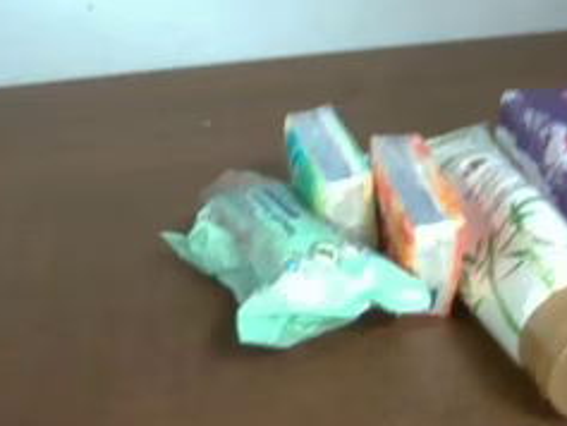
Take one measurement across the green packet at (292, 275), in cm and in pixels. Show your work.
True span: about 6.0 cm
Edge pixels: (245, 344), (327, 226)
Apparent span = sqrt((327 - 245)^2 + (344 - 226)^2) = 144 px
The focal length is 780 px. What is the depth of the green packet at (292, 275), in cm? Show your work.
Depth = focal length * true span / apparent span = 780 * 6.0 / 144 = 32.5 cm
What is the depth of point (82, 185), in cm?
47.6
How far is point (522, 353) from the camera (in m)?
0.29
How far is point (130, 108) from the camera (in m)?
0.55
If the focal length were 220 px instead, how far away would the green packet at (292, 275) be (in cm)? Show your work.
Depth = focal length * true span / apparent span = 220 * 6.0 / 144 = 9.2 cm
